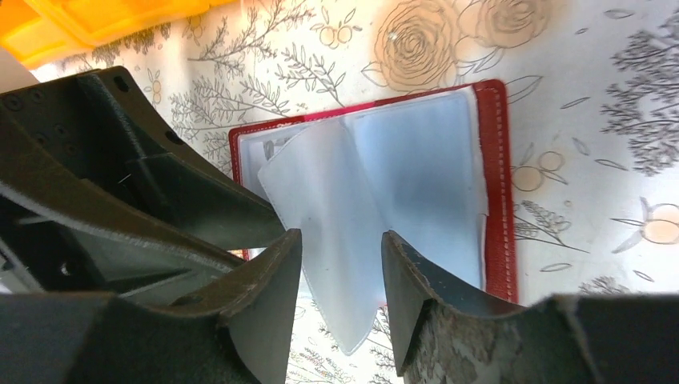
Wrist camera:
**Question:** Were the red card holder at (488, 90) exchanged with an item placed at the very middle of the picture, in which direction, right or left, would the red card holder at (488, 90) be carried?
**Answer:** left

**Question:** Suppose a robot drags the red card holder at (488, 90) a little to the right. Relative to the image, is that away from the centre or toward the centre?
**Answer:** away from the centre

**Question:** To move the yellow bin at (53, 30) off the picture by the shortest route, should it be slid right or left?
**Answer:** left

